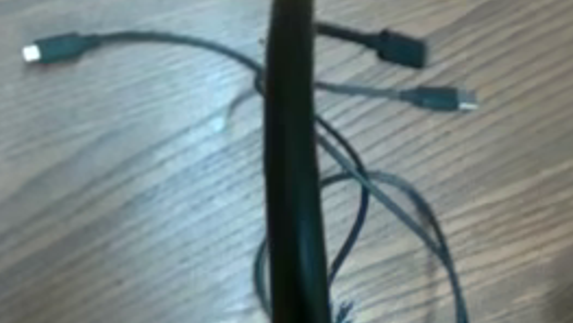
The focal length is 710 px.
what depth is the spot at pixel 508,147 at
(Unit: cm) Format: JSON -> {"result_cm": 45.9}
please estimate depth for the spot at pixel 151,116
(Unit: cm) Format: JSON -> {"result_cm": 41.5}
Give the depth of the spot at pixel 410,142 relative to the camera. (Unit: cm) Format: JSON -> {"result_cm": 44.6}
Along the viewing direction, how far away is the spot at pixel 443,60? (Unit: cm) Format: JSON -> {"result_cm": 45.5}
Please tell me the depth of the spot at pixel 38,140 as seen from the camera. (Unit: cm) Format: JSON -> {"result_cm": 40.2}
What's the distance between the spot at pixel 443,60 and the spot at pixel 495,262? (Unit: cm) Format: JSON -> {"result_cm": 13.5}
